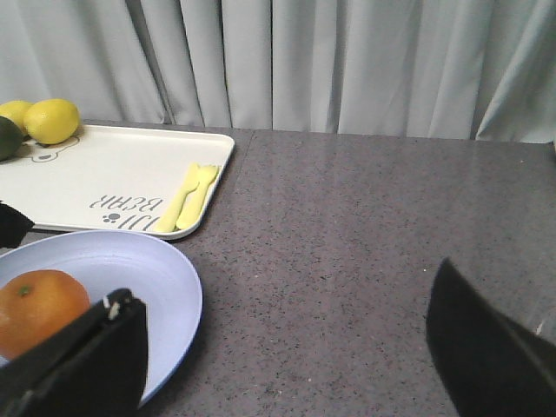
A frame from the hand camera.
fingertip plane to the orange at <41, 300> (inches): 7.1
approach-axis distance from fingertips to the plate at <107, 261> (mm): 288
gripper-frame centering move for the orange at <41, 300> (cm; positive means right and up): [-18.1, -11.6]
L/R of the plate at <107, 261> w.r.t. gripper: left
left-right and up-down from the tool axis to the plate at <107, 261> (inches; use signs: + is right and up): [-6.9, -5.6]
